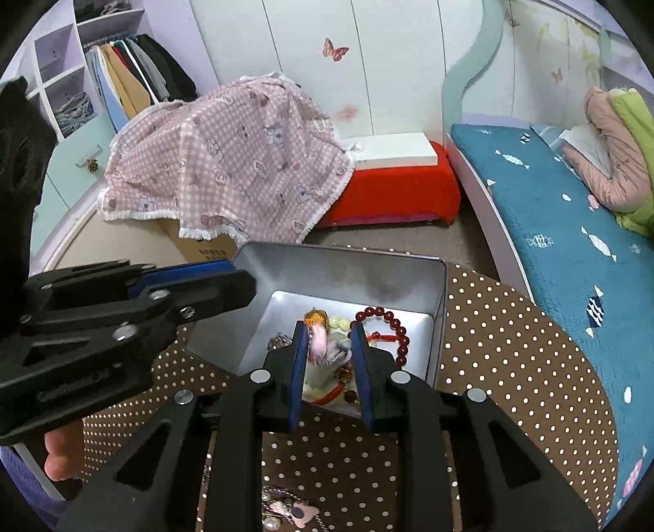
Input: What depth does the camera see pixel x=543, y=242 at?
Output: About 50.2 cm.
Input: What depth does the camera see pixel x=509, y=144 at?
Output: About 83.7 cm.
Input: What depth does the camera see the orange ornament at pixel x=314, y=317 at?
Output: About 18.6 cm.
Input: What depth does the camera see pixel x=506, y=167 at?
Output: About 73.7 cm.
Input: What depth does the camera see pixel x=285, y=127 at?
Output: About 87.1 cm.
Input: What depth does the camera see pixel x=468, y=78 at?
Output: About 81.4 cm.
